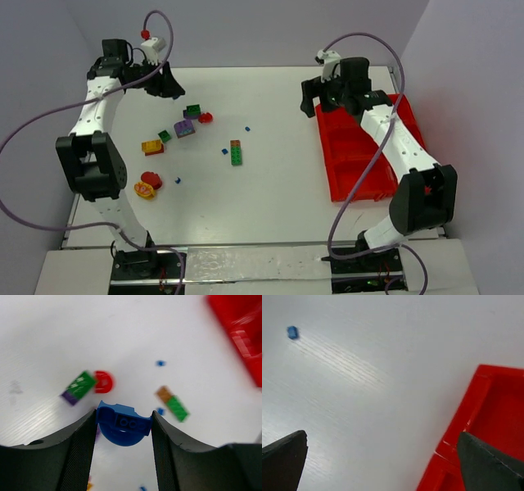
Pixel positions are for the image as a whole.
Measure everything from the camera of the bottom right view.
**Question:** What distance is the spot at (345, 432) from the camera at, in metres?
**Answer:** About 0.350 m

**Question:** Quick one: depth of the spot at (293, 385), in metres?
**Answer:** About 0.362 m

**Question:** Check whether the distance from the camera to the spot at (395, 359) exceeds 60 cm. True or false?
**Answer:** False

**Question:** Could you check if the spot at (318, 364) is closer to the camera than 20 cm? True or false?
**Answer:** False

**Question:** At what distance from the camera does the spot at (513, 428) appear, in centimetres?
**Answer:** About 33.2 cm

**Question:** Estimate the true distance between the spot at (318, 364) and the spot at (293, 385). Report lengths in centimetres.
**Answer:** About 4.5 cm

